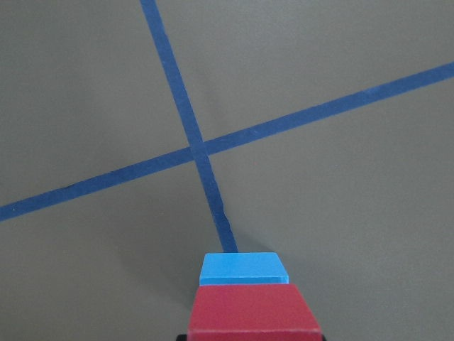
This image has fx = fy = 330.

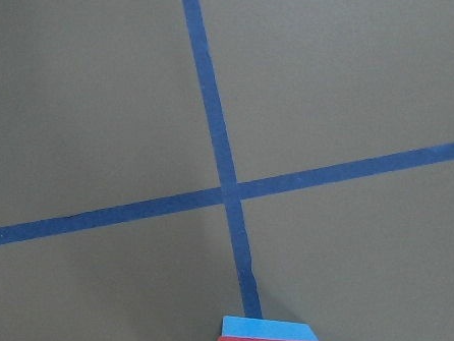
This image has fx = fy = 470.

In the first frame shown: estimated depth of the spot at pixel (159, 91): 22.7 centimeters.
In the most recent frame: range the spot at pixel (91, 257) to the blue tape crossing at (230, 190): 9.0 centimeters.
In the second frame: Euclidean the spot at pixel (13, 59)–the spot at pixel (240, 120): 14.0 centimeters.
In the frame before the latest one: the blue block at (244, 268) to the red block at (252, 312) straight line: 6.1 centimeters.
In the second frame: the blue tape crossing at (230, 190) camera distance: 27.9 centimeters.
